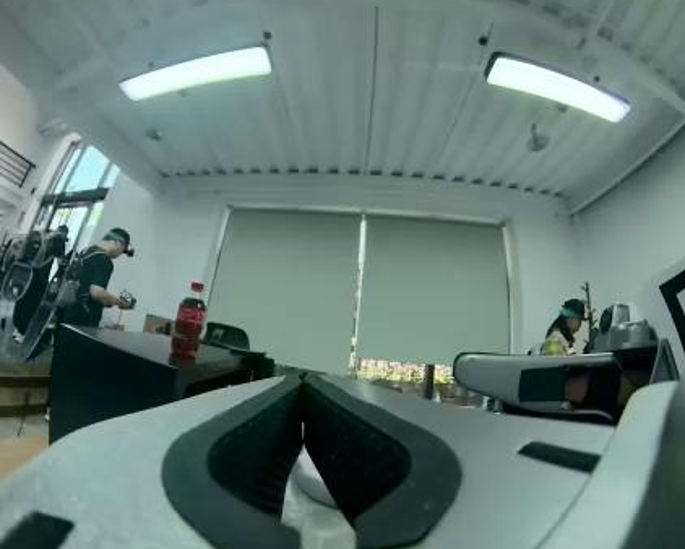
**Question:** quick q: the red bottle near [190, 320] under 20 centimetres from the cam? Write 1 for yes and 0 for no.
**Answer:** 0

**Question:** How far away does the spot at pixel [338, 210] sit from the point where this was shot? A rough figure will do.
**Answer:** 275 centimetres

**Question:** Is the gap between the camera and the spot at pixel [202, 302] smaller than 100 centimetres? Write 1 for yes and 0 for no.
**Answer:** 1

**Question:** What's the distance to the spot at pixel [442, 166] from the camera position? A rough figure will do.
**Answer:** 242 centimetres

